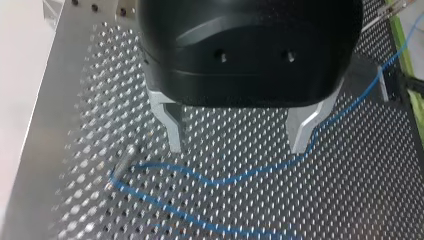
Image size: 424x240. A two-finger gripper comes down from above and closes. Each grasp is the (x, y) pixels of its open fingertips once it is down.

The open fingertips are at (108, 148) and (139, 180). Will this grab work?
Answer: Yes

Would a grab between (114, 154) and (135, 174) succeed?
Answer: Yes

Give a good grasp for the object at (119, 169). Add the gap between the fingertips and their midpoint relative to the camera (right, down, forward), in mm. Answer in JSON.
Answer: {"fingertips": [[113, 154], [136, 173]], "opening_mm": 33, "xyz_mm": [-101, 39, 340]}

